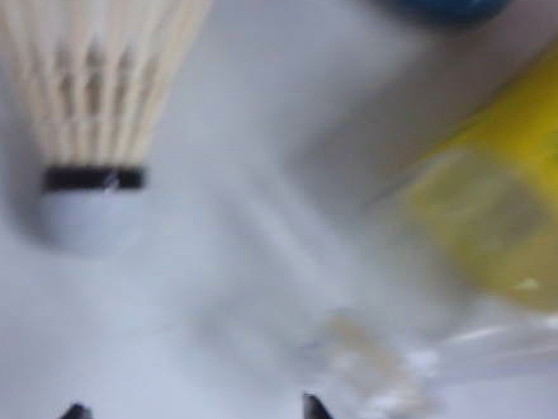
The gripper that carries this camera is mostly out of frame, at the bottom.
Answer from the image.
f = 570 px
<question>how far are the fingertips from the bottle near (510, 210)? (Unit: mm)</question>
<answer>88</answer>
